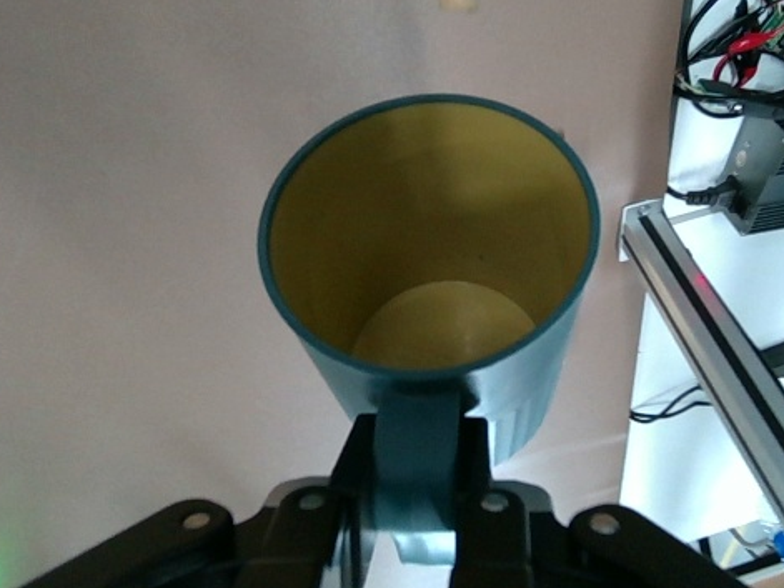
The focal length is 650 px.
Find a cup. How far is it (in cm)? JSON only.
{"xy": [430, 265], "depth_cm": 21.4}
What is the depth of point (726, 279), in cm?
76.0
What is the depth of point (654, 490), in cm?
121.6
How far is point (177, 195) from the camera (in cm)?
48.1
